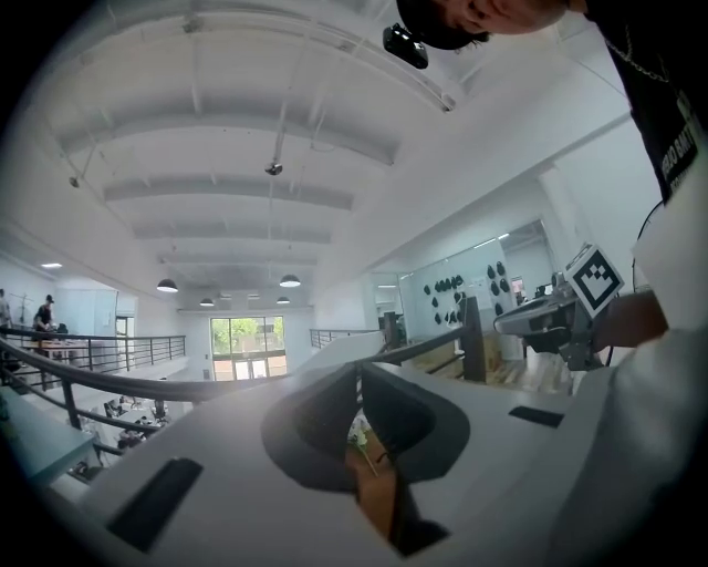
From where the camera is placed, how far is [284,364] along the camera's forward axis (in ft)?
17.909

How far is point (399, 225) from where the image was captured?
2.201m

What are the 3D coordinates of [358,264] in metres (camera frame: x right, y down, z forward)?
(0.071, -0.357, 3.180)

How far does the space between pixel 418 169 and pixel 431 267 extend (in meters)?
2.469

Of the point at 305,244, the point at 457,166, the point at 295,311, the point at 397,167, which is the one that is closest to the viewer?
the point at 457,166

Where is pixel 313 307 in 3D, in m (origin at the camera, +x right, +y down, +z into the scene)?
(-1.575, 0.932, 6.170)

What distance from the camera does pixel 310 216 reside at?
361.6 centimetres

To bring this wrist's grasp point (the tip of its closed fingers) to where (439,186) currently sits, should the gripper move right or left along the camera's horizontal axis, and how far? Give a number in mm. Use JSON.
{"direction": "right", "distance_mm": 929}

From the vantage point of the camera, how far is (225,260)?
426.2cm

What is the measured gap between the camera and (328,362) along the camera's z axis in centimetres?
202.9

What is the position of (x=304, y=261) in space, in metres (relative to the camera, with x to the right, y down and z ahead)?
(-1.658, -0.684, 5.332)

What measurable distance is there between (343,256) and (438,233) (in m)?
2.263

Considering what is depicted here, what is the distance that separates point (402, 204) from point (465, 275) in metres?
2.079

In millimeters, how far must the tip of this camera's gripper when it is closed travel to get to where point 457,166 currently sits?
2062

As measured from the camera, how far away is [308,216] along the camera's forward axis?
3.607 metres

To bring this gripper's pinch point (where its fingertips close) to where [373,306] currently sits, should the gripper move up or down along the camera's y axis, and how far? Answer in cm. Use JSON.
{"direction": "down", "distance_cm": 47.1}

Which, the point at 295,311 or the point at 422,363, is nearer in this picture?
the point at 422,363

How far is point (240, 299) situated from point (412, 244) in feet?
18.483

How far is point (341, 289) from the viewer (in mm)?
4448

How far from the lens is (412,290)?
168.86 inches

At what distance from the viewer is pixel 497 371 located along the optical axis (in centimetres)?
199.0

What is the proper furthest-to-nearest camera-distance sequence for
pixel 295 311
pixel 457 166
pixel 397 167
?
pixel 295 311 → pixel 397 167 → pixel 457 166

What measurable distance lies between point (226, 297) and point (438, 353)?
259.31 inches

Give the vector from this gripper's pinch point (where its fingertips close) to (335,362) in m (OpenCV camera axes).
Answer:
(-0.267, 1.008, 1.971)

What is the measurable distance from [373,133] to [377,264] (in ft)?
6.586

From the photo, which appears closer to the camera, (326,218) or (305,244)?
(326,218)

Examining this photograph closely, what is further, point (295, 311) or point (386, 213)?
point (295, 311)
